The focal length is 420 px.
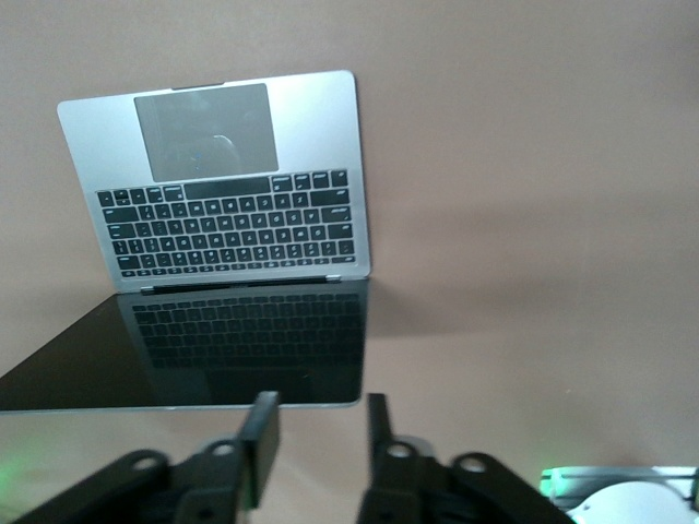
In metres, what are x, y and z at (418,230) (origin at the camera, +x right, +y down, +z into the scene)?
(0.072, -0.035, 0.455)

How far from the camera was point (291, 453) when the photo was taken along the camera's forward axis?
57.4 cm

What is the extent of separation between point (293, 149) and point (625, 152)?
0.329 metres

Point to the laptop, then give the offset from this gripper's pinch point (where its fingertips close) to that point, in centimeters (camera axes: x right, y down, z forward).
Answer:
(228, 197), offset (-12.1, -13.1, 28.5)

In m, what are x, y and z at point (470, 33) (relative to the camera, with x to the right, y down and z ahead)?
(0.109, -0.213, 0.386)

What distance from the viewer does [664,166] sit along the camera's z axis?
0.415 m

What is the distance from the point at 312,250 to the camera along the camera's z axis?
464 mm

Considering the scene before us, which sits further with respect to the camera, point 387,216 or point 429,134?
point 387,216

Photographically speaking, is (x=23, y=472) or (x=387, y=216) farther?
(x=23, y=472)

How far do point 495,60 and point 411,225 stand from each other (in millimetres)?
176

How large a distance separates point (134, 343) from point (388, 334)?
0.269m

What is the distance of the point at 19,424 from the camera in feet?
1.945

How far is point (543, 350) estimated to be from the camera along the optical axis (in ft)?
1.625

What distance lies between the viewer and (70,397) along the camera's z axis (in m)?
0.318

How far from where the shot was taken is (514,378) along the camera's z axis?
1.675 feet

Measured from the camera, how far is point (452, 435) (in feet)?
1.792

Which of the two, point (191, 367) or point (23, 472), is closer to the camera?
point (191, 367)

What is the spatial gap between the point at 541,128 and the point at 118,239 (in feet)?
1.528
